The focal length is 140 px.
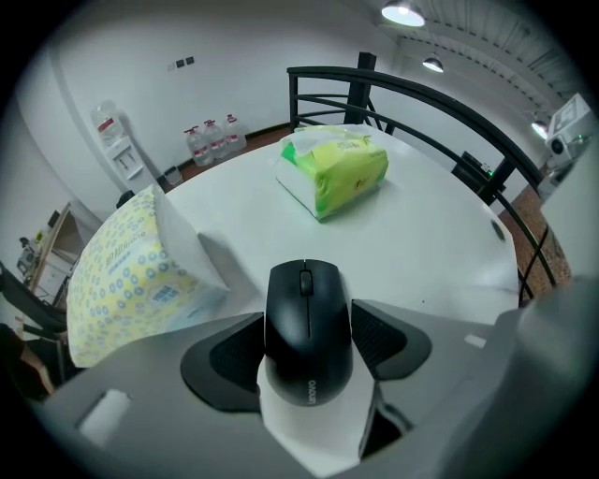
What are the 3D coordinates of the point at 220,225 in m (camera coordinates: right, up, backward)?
(-0.091, 0.012, -0.144)

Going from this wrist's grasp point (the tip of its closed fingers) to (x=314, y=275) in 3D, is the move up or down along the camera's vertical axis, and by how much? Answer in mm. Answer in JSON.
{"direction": "up", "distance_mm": 23}

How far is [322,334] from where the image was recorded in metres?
0.084

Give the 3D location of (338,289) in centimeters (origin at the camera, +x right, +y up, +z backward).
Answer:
(2.9, -4.3, -10.9)

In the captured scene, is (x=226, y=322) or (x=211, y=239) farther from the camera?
(x=211, y=239)

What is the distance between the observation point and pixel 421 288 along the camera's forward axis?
11.3 cm

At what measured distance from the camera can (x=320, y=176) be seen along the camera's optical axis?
0.392 ft

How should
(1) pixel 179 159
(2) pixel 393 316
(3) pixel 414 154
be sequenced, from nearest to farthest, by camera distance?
(2) pixel 393 316 → (3) pixel 414 154 → (1) pixel 179 159

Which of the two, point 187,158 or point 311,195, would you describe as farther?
point 187,158

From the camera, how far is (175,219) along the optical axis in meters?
0.097

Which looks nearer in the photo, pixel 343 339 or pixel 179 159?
pixel 343 339

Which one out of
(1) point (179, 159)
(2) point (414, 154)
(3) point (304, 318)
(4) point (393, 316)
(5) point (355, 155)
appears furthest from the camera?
(1) point (179, 159)

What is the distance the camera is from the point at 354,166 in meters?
0.132

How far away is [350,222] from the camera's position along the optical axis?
0.155 meters

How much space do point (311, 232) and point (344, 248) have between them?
3.7 centimetres

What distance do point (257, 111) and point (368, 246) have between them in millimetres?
2638

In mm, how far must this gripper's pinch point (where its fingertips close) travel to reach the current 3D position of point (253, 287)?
50

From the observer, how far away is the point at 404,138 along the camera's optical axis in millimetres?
2672

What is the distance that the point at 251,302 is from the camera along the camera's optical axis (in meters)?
0.103

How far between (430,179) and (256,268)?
1.238ft

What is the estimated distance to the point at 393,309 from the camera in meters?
0.079

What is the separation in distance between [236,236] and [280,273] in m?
0.064

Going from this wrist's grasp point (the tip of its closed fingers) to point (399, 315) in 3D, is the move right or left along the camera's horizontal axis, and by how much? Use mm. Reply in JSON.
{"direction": "right", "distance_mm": 49}

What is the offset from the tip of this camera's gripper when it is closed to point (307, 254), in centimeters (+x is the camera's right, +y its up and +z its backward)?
(-0.4, 3.7, -2.0)

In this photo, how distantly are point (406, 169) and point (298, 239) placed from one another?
0.288m

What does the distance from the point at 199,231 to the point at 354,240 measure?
16.9 cm

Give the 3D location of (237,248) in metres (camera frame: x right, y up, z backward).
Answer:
(-0.064, -0.011, -0.130)
